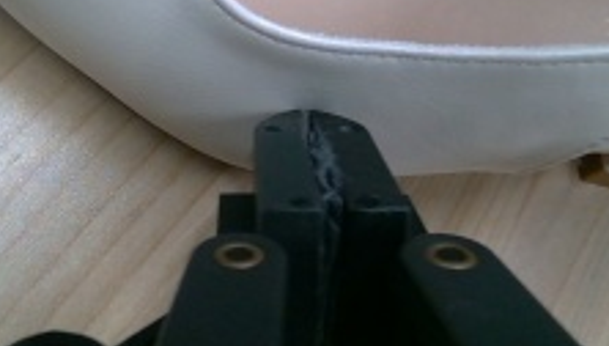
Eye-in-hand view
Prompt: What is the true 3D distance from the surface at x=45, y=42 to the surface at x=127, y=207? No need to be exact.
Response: 3 cm

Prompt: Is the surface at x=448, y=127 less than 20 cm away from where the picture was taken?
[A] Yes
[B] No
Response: A

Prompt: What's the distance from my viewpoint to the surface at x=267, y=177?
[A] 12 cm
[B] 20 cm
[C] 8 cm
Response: C

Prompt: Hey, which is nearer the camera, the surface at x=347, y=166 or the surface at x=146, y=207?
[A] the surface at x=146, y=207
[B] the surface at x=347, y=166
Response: B

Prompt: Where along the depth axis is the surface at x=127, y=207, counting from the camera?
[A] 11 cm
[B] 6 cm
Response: A

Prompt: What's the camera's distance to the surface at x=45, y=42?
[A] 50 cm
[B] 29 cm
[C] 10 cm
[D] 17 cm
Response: C

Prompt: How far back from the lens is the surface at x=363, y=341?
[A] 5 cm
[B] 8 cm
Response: B

